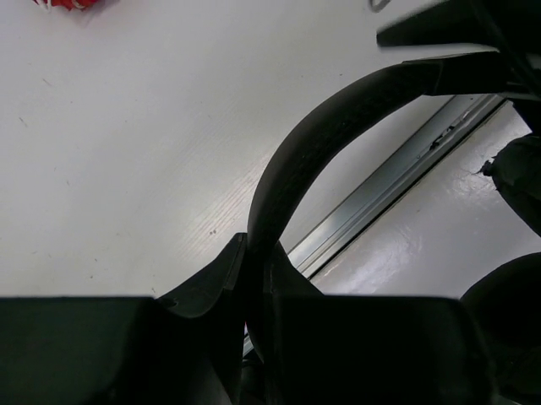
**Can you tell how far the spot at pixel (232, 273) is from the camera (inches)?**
3.8 inches.

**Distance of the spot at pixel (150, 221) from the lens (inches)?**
17.0 inches or so.

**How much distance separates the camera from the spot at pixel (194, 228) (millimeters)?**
It's about 423 millimeters away.

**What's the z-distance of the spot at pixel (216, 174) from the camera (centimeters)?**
Roughly 41.0 centimeters.

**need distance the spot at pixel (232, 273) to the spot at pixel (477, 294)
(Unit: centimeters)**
Close to 15.7 centimeters.

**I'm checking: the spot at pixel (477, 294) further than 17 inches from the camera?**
No

